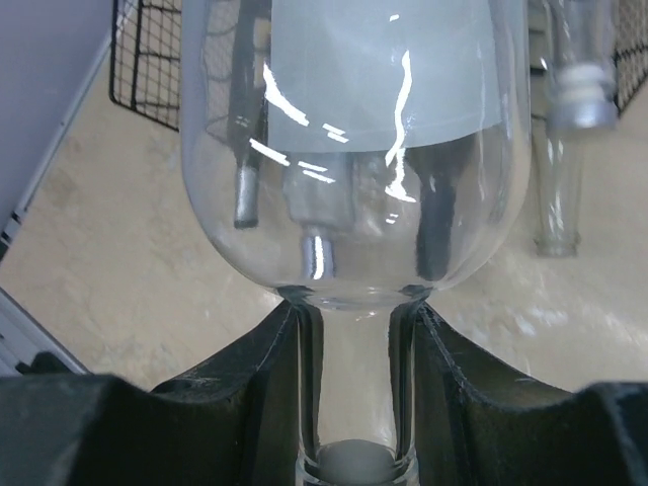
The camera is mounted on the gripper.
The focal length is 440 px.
### Estimate the camera's range to the surface at [264, 419].
roughly 80 millimeters

### Report the depth value at the surface at [395, 33].
roughly 118 millimeters

### what depth is the surface at [34, 323] at
roughly 556 millimeters

### distance camera the surface at [371, 22]
roughly 118 millimeters

### Quick one: depth of the surface at [236, 177]?
roughly 132 millimeters

### Checking: how far is the surface at [287, 205] from my camera right now?
roughly 132 millimeters

